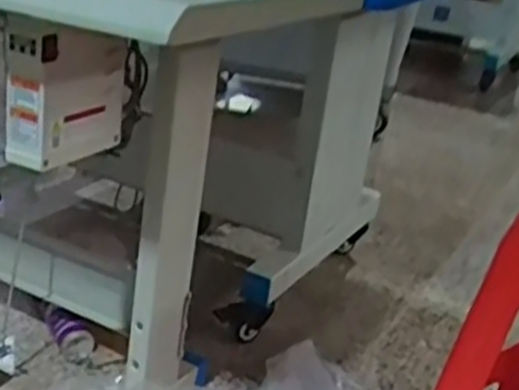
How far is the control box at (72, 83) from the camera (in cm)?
104.4
